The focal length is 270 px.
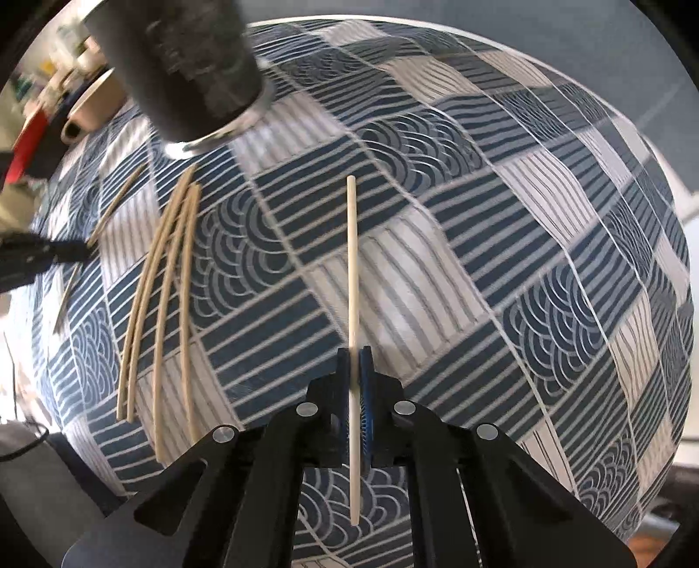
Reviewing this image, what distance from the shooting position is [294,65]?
196mm

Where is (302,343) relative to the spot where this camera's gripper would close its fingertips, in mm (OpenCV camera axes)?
(-25, -10, 4)

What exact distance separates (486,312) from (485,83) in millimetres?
229

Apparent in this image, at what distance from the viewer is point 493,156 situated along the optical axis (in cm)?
15.6

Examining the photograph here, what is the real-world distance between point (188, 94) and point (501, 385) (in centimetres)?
26.5

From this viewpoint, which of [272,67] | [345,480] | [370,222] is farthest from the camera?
[272,67]

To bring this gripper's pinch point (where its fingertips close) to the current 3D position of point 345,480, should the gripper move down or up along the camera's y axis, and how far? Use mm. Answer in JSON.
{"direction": "down", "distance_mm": 61}

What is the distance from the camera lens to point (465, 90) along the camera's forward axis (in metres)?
0.177

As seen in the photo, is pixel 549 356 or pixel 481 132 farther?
pixel 481 132

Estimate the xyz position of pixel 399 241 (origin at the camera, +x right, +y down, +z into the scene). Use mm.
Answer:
(28, -26, 143)

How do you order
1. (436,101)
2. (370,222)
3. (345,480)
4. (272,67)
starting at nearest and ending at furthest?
(345,480) → (370,222) → (436,101) → (272,67)

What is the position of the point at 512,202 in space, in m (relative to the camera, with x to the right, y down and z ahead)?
(0.108, -0.058, 0.146)

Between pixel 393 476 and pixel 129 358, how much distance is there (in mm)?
181

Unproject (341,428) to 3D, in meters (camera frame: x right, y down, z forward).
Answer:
(-0.002, 0.039, 0.069)

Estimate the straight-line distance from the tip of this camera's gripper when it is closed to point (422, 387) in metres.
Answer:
0.038

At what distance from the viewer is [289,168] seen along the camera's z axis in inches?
6.28

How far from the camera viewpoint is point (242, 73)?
13.5 centimetres

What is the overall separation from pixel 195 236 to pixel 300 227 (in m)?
0.072

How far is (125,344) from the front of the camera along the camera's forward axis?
0.440ft

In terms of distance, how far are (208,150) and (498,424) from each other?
0.893 ft

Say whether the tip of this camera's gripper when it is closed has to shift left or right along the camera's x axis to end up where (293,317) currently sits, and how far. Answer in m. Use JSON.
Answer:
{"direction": "left", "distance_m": 0.030}

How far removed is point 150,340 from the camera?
13.7cm

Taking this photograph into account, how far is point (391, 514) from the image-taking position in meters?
0.105

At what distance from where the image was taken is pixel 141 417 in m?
0.124

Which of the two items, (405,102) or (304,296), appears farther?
(405,102)

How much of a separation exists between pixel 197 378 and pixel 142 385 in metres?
0.050

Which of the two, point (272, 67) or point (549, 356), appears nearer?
point (549, 356)
